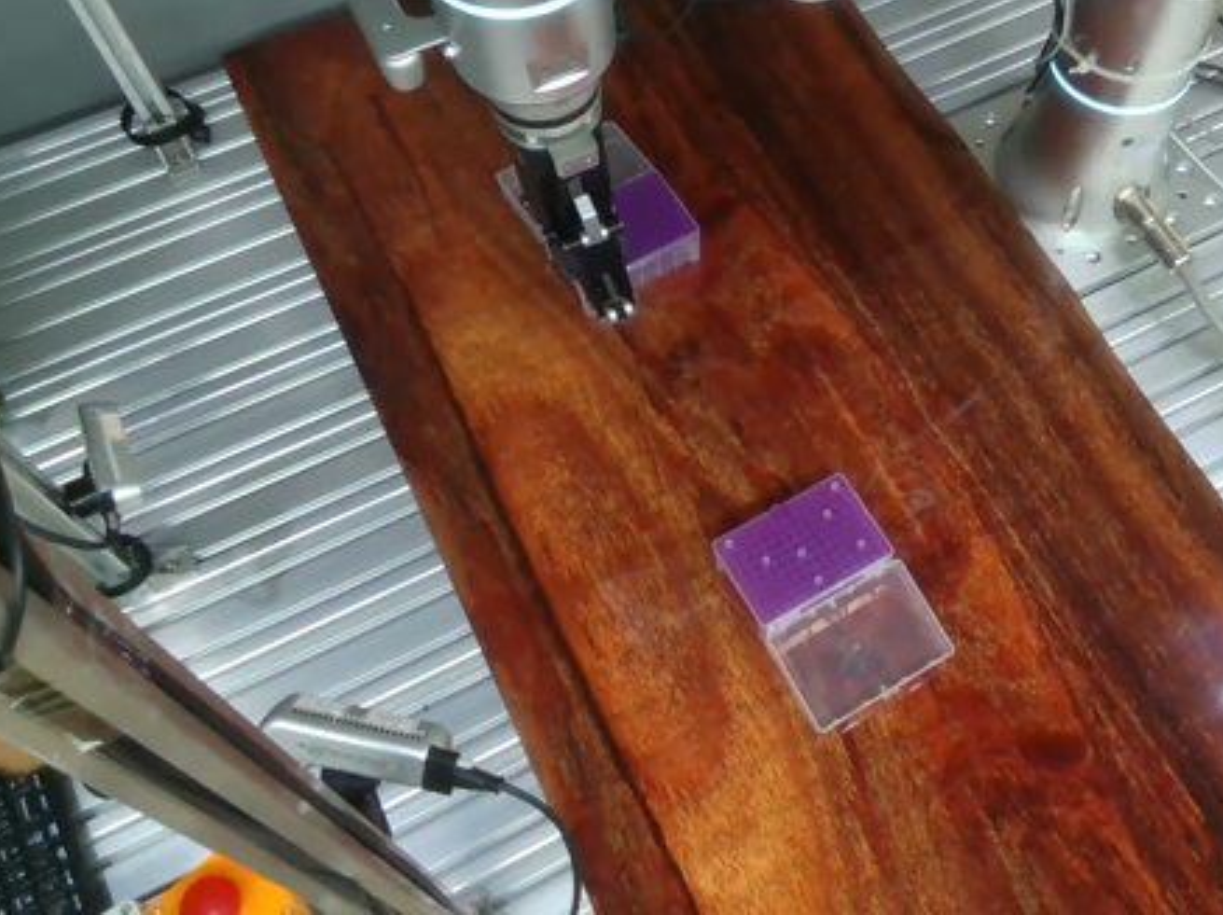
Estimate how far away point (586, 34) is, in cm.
71.5
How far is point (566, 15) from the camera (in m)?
0.69
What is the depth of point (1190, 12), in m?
0.98
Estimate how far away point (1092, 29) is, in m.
1.02
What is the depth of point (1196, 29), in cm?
100.8
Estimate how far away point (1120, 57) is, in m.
1.03
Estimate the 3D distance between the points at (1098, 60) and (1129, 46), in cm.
3.2
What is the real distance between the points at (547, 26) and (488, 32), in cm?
3.3
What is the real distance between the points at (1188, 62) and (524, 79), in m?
0.58
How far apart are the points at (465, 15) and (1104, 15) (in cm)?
53.3
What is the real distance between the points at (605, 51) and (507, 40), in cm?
6.9
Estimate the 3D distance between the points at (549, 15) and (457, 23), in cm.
5.0
